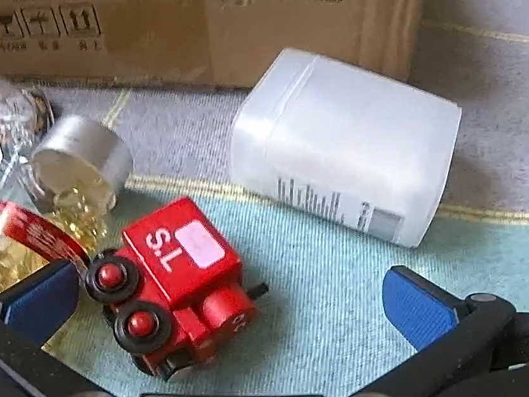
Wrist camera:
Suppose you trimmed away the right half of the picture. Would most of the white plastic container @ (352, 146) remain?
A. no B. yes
A
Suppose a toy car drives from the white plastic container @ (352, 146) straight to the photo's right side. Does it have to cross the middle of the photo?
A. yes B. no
B
